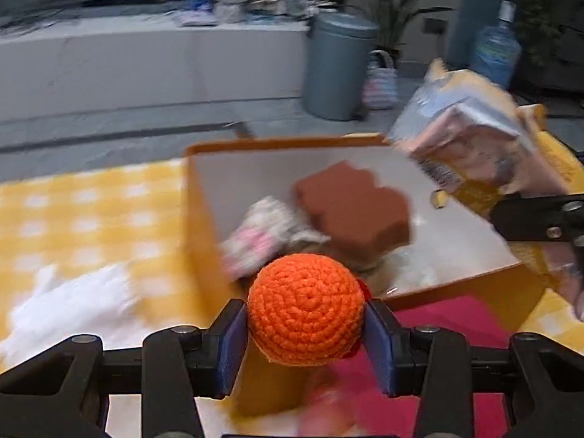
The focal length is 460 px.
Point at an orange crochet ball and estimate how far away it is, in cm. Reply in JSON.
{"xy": [303, 300], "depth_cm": 13.5}
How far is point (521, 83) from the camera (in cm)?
257.2
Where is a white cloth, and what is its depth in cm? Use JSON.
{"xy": [94, 302], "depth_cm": 32.6}
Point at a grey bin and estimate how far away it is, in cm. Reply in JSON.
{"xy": [344, 39], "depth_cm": 159.9}
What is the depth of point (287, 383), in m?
0.30
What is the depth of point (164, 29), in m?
1.52
